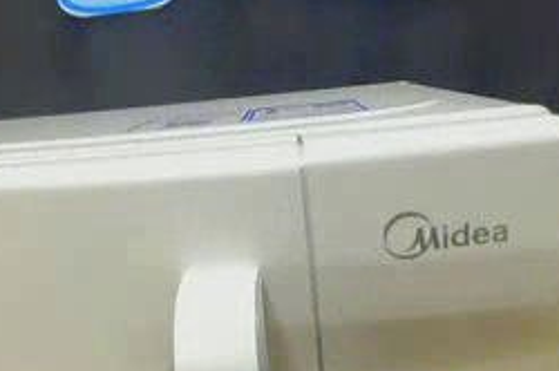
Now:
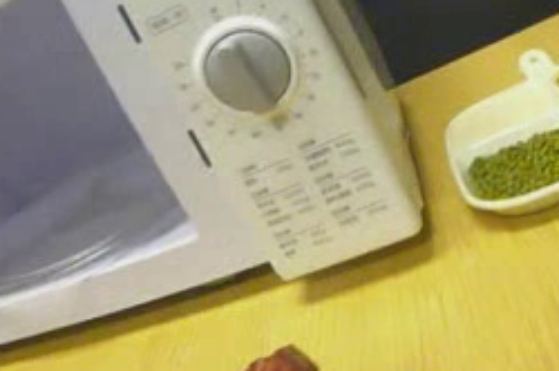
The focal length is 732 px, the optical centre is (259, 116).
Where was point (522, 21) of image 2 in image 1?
hidden
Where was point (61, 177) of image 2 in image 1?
out of view
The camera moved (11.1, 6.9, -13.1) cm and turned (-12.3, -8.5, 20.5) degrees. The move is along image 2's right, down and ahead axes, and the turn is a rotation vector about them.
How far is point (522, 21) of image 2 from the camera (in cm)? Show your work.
Match in image 1: hidden, so can't triangulate
Estimated depth ≈ 71.1 cm
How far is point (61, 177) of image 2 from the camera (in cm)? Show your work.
Match in image 1: out of view, so can't triangulate
Estimated depth ≈ 63.0 cm
